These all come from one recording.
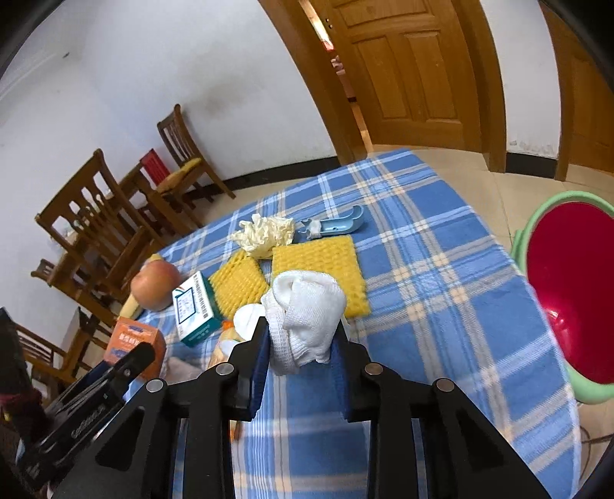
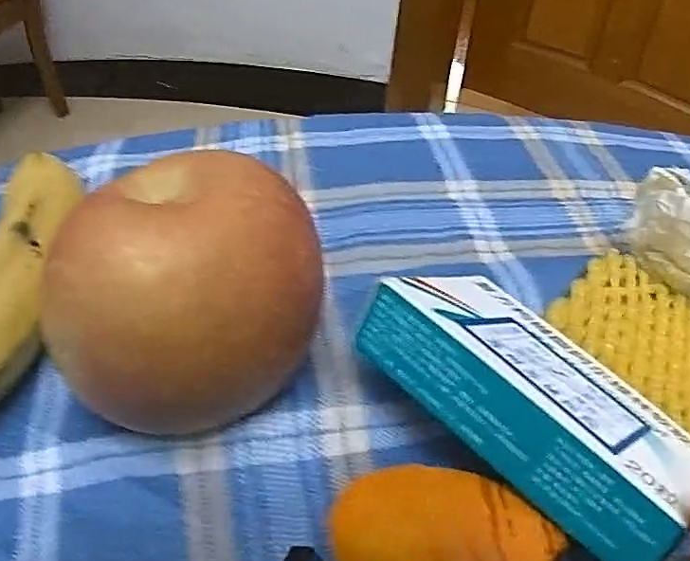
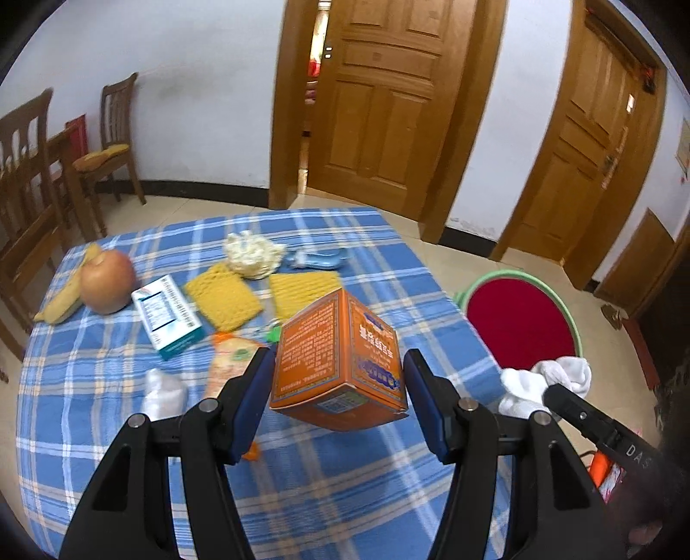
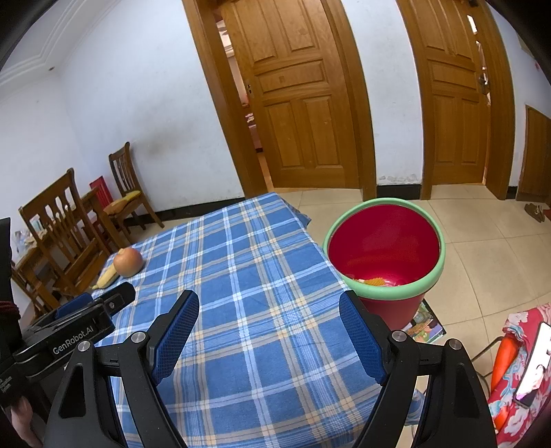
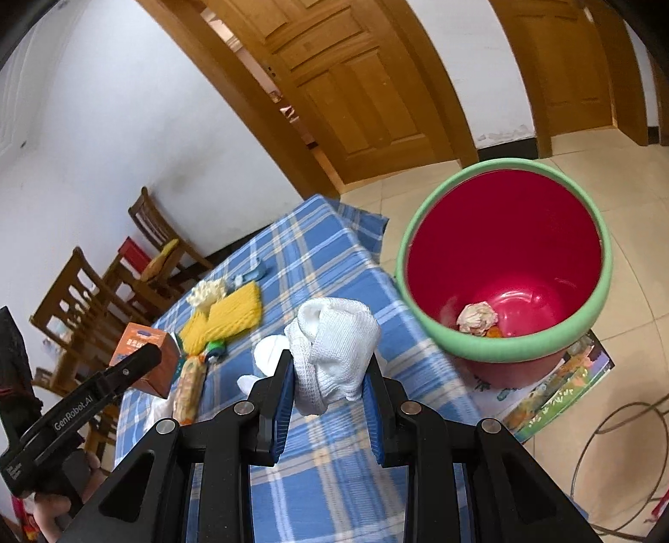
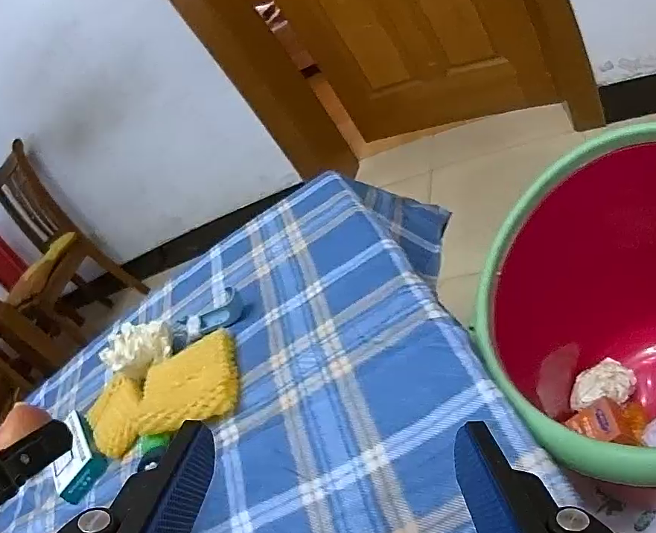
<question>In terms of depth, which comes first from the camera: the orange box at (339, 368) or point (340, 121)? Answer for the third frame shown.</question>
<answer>The orange box at (339, 368), I think.</answer>
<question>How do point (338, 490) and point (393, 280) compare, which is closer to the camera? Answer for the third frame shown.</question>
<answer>Point (338, 490) is closer.</answer>
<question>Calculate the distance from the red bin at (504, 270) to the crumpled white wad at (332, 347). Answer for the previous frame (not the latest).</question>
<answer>That's roughly 41 centimetres.</answer>
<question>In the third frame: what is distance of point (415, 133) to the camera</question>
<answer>Its depth is about 126 centimetres.</answer>
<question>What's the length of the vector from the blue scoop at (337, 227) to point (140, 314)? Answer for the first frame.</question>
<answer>Around 34 centimetres.</answer>
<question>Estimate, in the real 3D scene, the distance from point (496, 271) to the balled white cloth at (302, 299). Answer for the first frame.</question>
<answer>Roughly 17 centimetres.</answer>
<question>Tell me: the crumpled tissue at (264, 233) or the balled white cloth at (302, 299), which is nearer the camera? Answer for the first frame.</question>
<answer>The balled white cloth is nearer the lens.</answer>
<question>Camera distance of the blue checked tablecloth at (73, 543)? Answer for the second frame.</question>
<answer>Its depth is about 12 centimetres.</answer>
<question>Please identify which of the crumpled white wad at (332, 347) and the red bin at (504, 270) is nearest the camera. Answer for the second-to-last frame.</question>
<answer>Going with the crumpled white wad.</answer>
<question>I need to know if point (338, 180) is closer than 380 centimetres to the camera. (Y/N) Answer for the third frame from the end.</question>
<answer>Y</answer>
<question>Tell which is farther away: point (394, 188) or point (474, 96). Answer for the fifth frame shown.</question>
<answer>The more distant is point (394, 188).</answer>
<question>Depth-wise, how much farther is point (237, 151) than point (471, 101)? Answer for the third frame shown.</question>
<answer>The gap is 36 centimetres.</answer>
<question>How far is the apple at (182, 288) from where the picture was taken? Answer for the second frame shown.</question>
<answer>12 centimetres, roughly.</answer>
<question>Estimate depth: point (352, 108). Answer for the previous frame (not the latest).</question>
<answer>Point (352, 108) sits about 133 centimetres away.</answer>
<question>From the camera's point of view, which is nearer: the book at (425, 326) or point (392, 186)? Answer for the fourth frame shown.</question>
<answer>The book at (425, 326) is nearer the lens.</answer>
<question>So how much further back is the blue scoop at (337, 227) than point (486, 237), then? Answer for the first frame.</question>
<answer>Approximately 8 centimetres.</answer>
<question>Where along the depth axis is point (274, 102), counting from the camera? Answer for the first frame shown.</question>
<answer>Estimated at 115 centimetres.</answer>
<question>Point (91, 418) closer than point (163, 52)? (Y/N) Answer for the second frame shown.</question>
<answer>Y</answer>
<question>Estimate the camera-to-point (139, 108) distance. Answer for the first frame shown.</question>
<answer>Roughly 139 centimetres from the viewpoint.</answer>
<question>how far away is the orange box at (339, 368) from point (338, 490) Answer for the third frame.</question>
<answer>Looks like 14 centimetres.</answer>
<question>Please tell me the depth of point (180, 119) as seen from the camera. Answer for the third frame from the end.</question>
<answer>It's about 132 centimetres away.</answer>
